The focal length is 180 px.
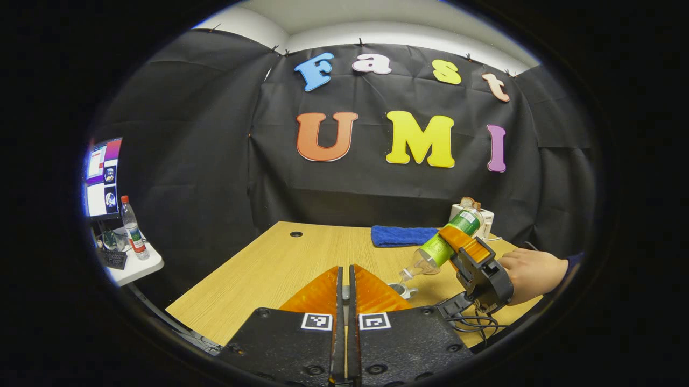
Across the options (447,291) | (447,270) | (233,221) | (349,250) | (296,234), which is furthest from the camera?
(233,221)

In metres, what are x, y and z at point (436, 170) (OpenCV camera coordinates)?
(0.443, -0.143, 0.735)

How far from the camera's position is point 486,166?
26.47 inches

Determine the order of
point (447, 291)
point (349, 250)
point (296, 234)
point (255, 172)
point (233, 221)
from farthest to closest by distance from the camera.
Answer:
point (255, 172) → point (233, 221) → point (296, 234) → point (349, 250) → point (447, 291)

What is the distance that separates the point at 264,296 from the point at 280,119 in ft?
3.012

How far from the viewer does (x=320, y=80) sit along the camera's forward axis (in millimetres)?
790

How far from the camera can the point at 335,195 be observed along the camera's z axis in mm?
812

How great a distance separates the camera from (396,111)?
2.424 ft

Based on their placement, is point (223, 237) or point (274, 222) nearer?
point (223, 237)

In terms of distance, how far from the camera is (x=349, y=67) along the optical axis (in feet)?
2.482

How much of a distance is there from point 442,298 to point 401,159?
0.668m

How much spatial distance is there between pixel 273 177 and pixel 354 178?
1.406 ft

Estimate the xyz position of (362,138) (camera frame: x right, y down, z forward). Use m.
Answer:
(0.089, -0.322, 0.785)

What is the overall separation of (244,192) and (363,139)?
69.0 cm

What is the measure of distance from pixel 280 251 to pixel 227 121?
76.0cm

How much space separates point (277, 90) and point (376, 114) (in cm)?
62.5

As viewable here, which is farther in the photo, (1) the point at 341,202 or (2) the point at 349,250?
(1) the point at 341,202

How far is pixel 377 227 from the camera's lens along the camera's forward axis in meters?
0.731

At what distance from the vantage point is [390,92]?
2.416 feet

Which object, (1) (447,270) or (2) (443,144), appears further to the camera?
(2) (443,144)

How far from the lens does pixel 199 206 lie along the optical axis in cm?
57.3

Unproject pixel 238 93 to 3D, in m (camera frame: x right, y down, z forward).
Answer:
(-0.585, -0.651, 0.652)

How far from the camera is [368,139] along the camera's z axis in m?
0.781
